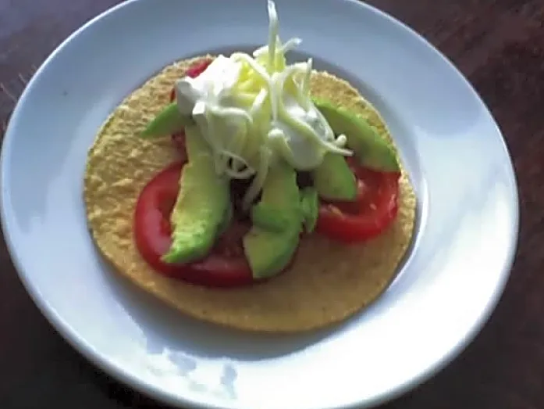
Straight-line distance, the tomato slice located at (159, 237) to the avocado slice located at (197, 204): 2.1 centimeters.
Looking through the camera, pixel (256, 80) is about 62.7 centimeters away.
The tomato slice located at (159, 237) appears at a camera distance of 61.3 centimeters.
From the viewpoint of this photo, the crispy tortilla located at (260, 304) is 60.9 centimeters away.
Seen from the camera, the avocado slice located at (197, 204) lies at a depth of 61.1 centimeters.
Relative to the camera, pixel (229, 325) sits at a depth of 60.0 centimeters.
The camera sees pixel (329, 3) at a depth of 71.0 centimeters.
Seen from the camera, pixel (129, 136) lies at a depth of 65.8 centimeters.
